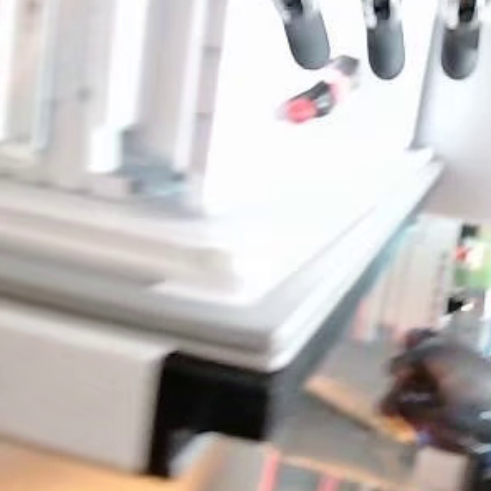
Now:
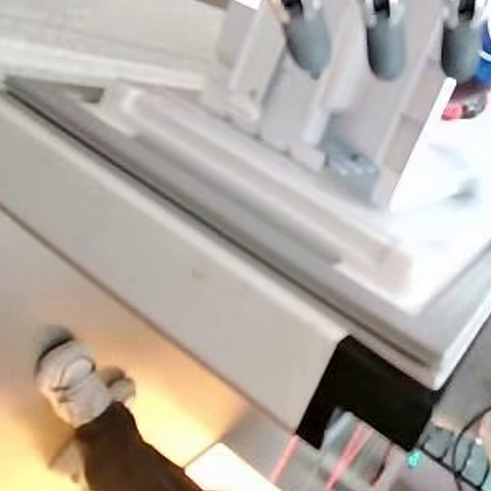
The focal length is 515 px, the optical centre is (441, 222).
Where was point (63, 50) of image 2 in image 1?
out of view
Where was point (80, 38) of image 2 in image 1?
out of view
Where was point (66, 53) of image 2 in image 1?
out of view
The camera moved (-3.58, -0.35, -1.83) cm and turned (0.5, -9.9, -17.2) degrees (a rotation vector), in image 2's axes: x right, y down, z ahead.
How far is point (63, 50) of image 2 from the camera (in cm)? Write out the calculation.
Same point in image 1: out of view, so can't triangulate
Depth ≈ 75.9 cm
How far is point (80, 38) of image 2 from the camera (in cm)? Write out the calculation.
Same point in image 1: out of view, so can't triangulate
Depth ≈ 77.5 cm
